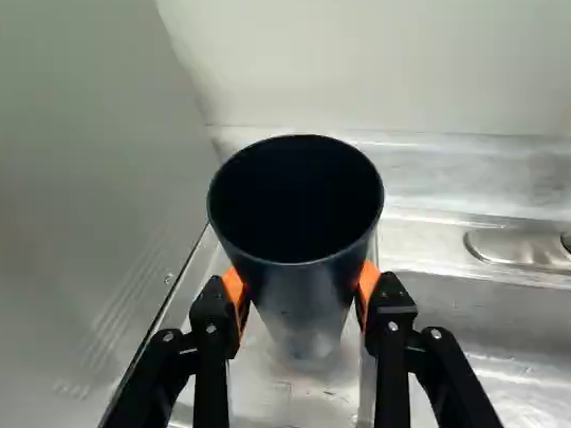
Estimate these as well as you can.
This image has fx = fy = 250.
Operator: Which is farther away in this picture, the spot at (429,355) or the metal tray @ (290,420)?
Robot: metal tray @ (290,420)
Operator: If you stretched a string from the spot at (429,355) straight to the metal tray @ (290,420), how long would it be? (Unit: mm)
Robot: 176
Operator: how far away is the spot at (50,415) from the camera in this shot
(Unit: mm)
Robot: 176
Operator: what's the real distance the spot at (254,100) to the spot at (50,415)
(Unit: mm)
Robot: 376
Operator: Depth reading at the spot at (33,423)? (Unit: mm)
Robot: 165
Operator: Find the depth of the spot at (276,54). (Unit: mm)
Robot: 311
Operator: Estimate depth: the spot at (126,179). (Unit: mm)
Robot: 230
